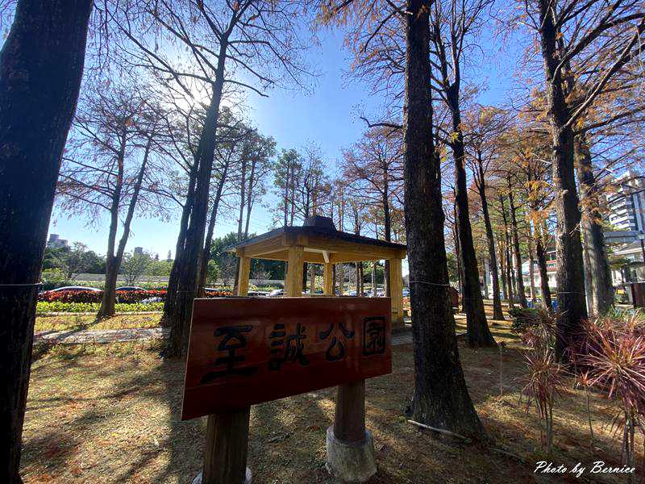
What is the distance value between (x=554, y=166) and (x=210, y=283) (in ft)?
99.0

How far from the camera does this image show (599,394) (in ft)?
13.9

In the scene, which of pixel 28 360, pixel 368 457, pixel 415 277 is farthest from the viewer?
pixel 415 277

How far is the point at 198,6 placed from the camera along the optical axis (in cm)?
472

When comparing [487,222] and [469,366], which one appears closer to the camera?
[469,366]

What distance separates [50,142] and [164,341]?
663cm

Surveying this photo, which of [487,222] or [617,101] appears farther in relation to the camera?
[487,222]

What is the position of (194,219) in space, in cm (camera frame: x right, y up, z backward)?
(-303, 54, -623)

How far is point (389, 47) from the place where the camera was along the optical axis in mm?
6406

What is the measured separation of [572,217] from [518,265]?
37.8ft

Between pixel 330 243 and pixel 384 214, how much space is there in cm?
859

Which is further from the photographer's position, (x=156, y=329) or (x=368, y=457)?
(x=156, y=329)

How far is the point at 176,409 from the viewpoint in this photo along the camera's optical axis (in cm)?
347

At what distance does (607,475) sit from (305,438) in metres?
2.73

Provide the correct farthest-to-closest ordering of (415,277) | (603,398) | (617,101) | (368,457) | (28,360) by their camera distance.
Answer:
(617,101)
(603,398)
(415,277)
(368,457)
(28,360)

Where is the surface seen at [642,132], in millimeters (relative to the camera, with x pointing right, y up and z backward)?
(9620, 3279, -7895)

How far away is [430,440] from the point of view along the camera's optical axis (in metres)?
2.76

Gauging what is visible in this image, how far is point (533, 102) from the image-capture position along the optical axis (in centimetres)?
764

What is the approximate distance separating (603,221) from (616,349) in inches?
439

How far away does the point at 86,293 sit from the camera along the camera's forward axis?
591 inches

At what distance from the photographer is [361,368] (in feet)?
7.52

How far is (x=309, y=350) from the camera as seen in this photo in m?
1.97

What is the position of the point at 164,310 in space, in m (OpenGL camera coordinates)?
(-5.83, -2.52, -9.73)
